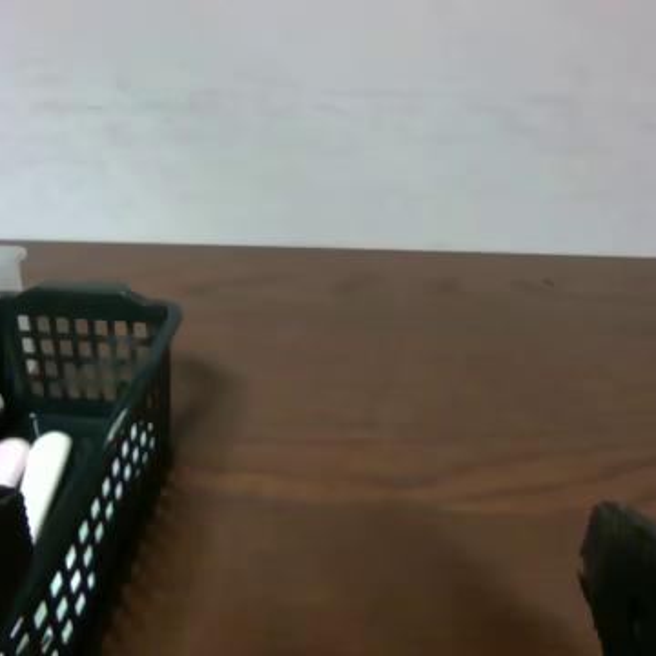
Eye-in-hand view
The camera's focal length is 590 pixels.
The sideways correction needed to align the end effector with the basket at pixel 44,361 is 16.0 centimetres left.
